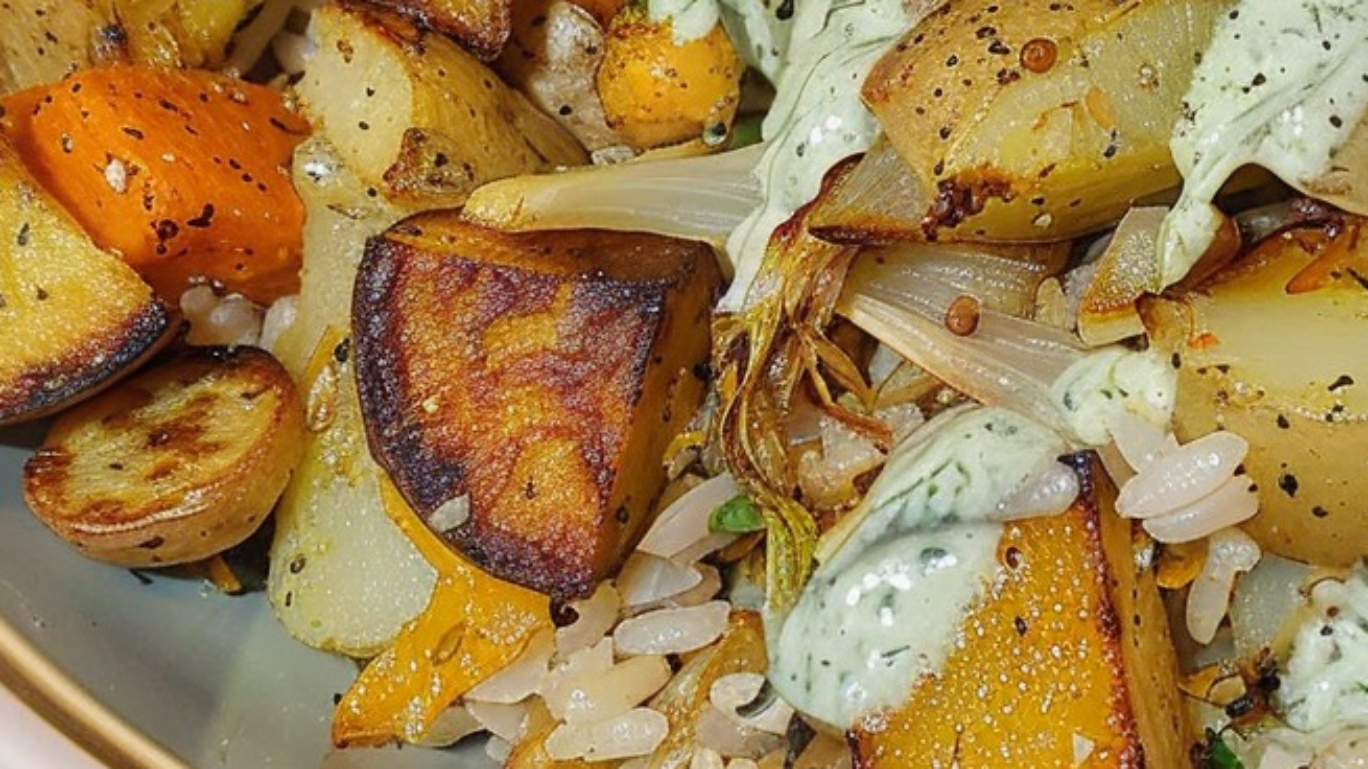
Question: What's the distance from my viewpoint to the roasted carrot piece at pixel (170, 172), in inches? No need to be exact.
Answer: 10 in

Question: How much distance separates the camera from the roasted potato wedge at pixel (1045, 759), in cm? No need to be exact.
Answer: 22 cm

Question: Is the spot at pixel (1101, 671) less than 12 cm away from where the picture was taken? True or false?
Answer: False

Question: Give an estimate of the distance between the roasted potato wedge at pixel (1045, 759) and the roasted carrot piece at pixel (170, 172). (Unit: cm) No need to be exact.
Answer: 10 cm

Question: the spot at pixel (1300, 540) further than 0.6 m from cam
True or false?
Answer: False

